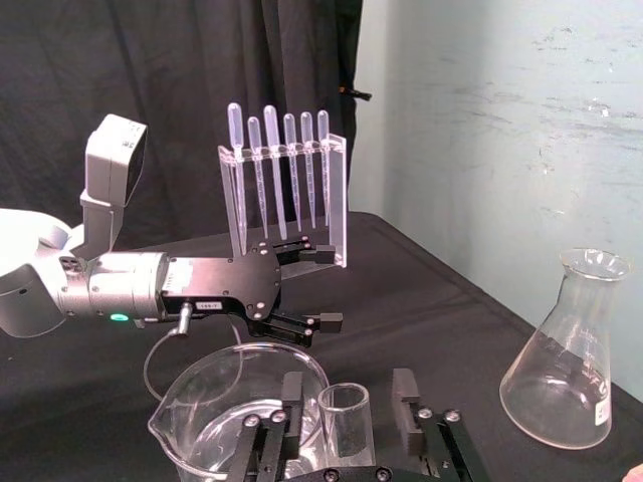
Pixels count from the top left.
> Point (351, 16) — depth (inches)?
It's roughly 40.1 in from the lens.
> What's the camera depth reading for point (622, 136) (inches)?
22.7 in, roughly.
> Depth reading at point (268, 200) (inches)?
About 38.4 in.
